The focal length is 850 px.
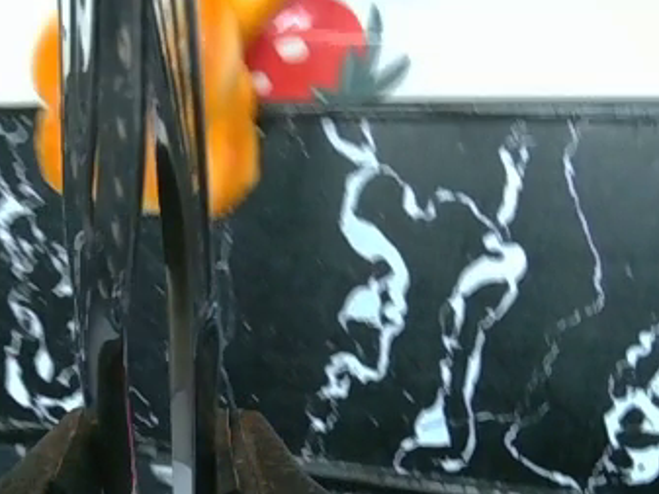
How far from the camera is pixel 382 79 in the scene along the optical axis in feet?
0.915

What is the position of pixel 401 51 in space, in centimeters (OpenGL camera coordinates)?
(2.1, 6.0, -27.5)

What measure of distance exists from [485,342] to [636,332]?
51 millimetres

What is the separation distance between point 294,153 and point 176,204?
0.601ft

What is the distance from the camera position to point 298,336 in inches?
12.96

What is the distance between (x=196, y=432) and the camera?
0.130 meters

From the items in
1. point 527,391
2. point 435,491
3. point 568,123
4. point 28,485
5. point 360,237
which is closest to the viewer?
point 28,485

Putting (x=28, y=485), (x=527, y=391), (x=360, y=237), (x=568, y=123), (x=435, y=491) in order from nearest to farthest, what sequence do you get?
1. (x=28, y=485)
2. (x=568, y=123)
3. (x=360, y=237)
4. (x=527, y=391)
5. (x=435, y=491)

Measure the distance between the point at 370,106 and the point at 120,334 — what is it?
171 millimetres

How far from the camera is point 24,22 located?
0.280m

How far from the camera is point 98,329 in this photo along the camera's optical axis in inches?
4.98

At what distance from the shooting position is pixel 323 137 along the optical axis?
0.293 meters

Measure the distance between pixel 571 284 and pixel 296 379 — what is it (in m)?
0.109

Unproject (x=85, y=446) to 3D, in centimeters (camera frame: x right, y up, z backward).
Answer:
(-3.5, -2.9, -11.6)

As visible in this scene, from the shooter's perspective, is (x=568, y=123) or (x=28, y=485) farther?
(x=568, y=123)

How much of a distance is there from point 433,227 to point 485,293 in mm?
32

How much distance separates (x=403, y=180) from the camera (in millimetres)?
297

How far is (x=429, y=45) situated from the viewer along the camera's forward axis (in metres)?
0.274

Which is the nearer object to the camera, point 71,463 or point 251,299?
point 71,463

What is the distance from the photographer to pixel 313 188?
30.2 cm

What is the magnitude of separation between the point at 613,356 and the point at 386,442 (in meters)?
0.092

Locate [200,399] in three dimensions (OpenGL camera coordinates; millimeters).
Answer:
(-20, -24, -131)

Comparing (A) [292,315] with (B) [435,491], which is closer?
(A) [292,315]
